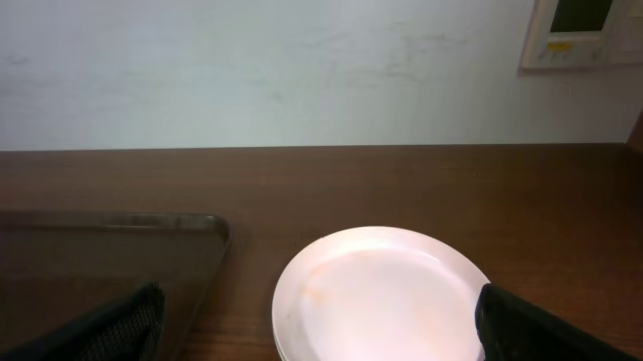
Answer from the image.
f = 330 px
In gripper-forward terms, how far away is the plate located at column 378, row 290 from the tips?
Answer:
16.5 centimetres
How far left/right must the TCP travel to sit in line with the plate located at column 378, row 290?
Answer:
right 5.5 centimetres
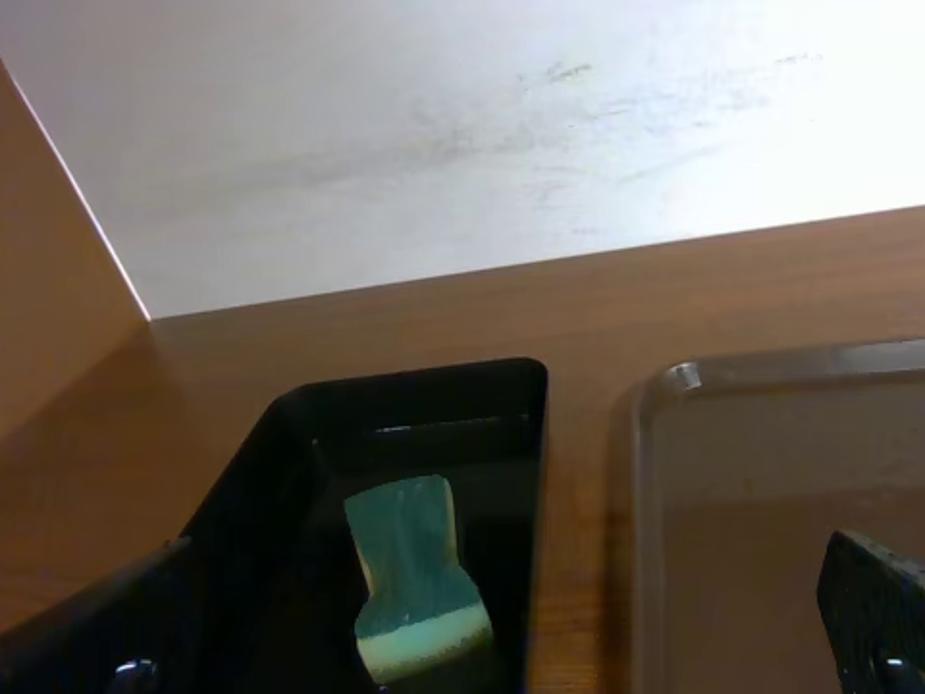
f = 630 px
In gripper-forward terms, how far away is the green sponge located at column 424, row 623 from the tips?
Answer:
10.7 centimetres
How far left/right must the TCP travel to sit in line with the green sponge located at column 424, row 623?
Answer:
left 3.7 centimetres
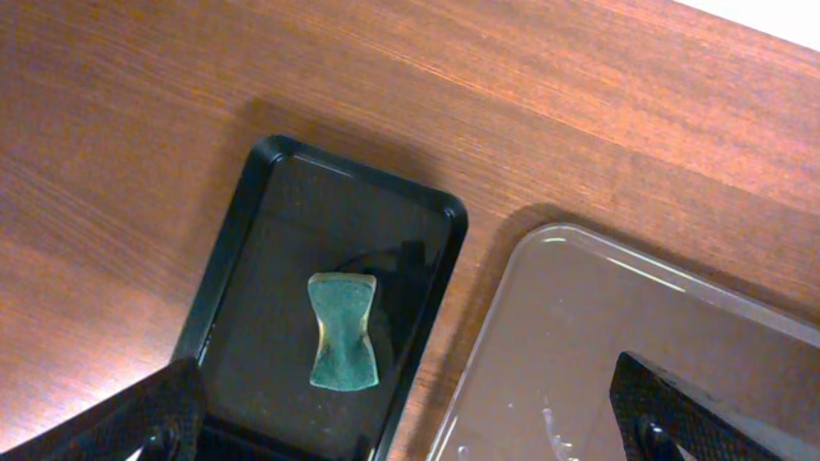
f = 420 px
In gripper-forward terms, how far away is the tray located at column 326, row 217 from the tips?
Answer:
27.0 centimetres
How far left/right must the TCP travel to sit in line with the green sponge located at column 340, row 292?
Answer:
left 5.7 centimetres
